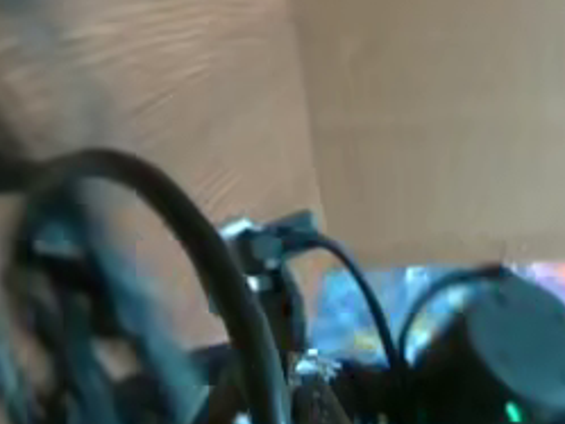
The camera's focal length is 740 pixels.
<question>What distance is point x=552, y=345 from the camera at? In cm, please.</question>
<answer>roughly 31.7 cm</answer>
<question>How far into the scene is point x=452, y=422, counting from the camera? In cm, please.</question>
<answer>roughly 33.4 cm</answer>
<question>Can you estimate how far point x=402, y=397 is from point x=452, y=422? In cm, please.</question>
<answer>roughly 2.8 cm</answer>
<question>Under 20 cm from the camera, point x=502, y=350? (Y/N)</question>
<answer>N</answer>
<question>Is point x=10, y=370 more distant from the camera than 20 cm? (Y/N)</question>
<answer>Y</answer>
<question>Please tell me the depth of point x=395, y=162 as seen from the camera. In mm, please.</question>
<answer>roughly 1017 mm</answer>
